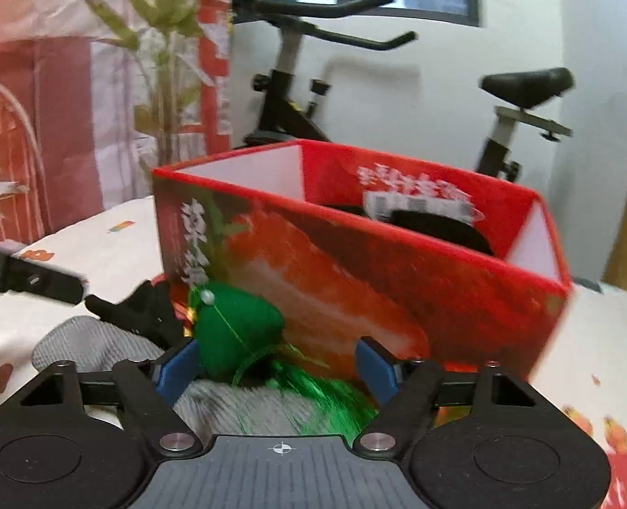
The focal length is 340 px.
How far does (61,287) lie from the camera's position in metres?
0.156

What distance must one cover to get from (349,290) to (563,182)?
95.3cm

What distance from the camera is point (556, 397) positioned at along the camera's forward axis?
216 millimetres

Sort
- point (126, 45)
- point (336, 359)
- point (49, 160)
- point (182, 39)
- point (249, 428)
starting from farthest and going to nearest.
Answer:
point (182, 39) → point (126, 45) → point (49, 160) → point (336, 359) → point (249, 428)

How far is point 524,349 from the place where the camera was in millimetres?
139

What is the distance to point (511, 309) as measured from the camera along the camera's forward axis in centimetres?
13.8

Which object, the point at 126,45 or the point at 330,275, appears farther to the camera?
the point at 126,45

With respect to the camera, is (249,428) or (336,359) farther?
(336,359)

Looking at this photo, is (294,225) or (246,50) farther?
(246,50)

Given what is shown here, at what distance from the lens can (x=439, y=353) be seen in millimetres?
168

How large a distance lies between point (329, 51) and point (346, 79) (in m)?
0.119

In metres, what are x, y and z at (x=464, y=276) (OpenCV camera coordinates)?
(0.070, 0.010, 0.147)

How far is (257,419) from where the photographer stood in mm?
164

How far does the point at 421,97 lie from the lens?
3.190ft

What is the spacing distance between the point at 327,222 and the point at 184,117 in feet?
2.026

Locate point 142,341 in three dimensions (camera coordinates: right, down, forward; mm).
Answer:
(-115, 60, 205)

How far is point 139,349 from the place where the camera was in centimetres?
19.8

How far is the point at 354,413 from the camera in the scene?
171 millimetres

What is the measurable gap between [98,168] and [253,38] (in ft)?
2.930

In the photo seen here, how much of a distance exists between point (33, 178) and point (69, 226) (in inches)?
4.29

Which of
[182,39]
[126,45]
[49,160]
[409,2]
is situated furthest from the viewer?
[409,2]

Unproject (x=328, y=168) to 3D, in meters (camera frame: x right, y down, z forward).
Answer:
(0.020, -0.108, 0.423)

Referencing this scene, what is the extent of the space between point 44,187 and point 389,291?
518mm
